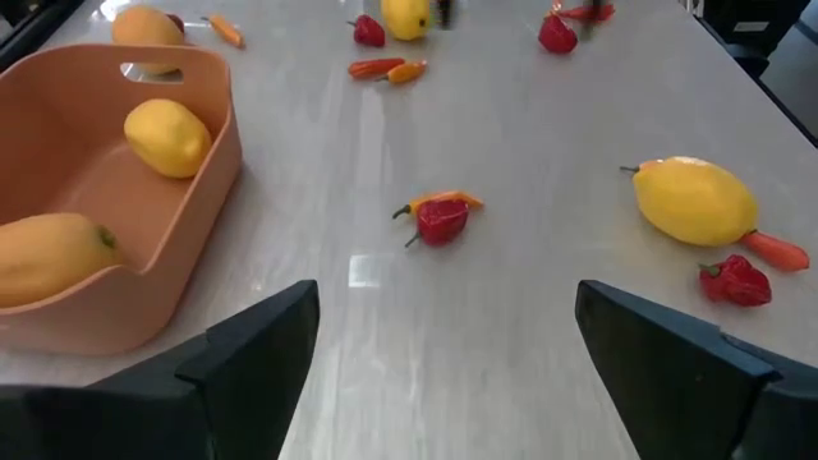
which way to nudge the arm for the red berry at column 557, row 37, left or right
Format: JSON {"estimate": "right"}
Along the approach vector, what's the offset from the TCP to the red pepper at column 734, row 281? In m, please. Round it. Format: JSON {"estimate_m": 0.11}
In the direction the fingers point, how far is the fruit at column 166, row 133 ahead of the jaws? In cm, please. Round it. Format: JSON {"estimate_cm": 19}
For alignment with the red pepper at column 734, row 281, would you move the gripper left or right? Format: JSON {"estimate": "right"}
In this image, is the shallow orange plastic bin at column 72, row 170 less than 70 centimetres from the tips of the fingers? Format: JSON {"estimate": true}
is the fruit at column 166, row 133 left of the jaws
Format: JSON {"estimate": true}
